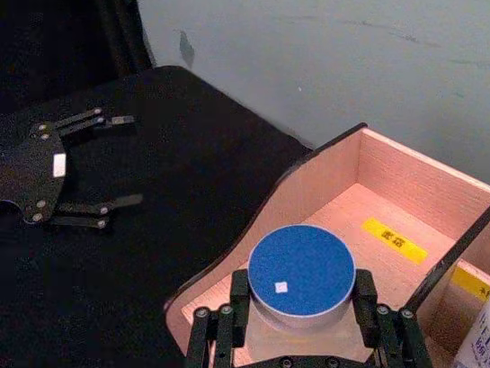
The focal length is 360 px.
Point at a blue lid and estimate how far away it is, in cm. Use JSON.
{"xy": [298, 271], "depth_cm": 14.6}
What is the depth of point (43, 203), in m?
0.246
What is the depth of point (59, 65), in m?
0.750
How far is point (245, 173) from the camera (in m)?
0.455
